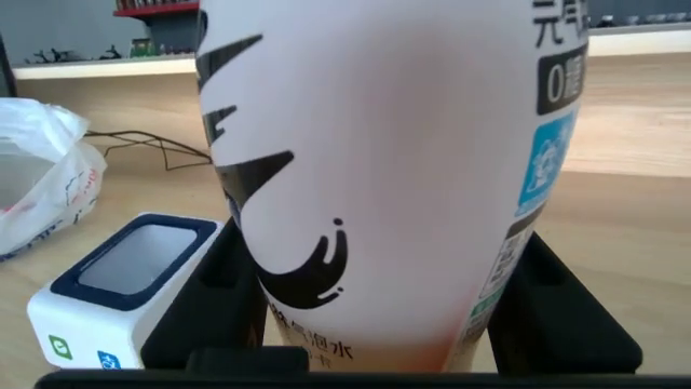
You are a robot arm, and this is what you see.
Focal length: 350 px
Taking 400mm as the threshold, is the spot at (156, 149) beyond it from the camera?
yes
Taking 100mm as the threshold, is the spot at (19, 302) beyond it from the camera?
yes
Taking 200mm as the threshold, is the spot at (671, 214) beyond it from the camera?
yes
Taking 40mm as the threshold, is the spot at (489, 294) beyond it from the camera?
yes
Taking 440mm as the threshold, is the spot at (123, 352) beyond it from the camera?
no
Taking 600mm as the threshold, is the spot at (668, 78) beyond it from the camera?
no
